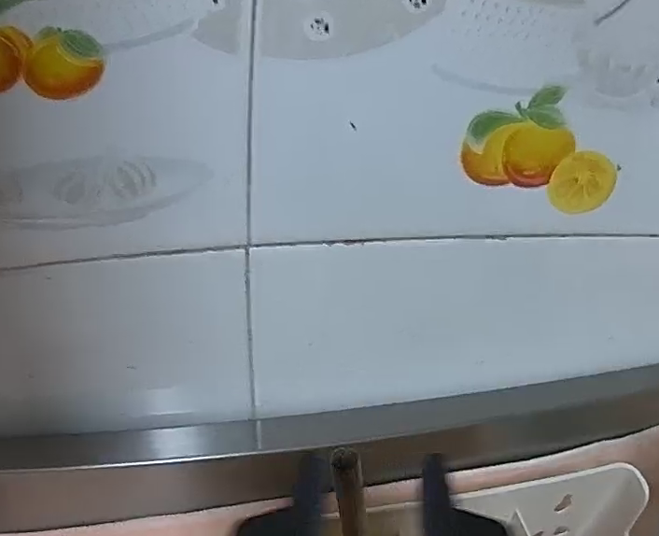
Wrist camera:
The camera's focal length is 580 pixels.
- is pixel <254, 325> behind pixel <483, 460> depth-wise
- No.
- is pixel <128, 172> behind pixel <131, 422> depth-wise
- No.
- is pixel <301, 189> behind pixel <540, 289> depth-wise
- No.
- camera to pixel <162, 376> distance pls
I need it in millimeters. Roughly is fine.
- Approx. 293 mm.
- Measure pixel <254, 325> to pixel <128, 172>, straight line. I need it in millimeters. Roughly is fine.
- Approx. 102 mm.
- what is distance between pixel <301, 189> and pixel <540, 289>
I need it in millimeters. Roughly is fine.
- Approx. 156 mm.
